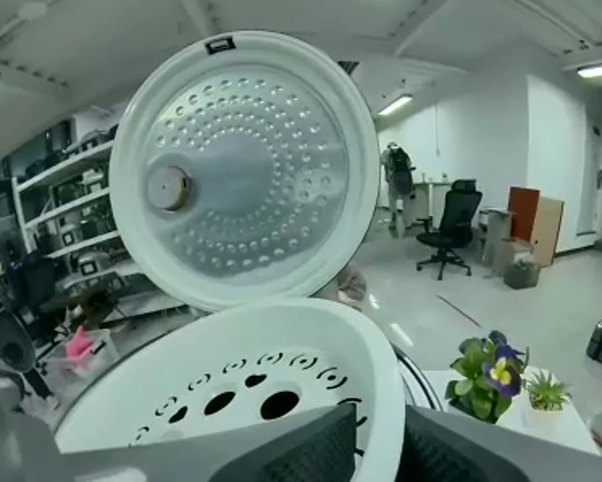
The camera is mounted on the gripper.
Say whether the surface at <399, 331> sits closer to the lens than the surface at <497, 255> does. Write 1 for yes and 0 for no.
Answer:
1
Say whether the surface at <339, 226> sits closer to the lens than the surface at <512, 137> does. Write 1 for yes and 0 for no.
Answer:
1
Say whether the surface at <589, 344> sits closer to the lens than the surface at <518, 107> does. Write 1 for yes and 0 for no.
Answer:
1
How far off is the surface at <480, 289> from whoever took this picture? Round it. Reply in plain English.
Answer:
Close to 6 ft.
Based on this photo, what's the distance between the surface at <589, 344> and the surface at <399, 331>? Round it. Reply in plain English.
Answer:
About 5 ft apart.
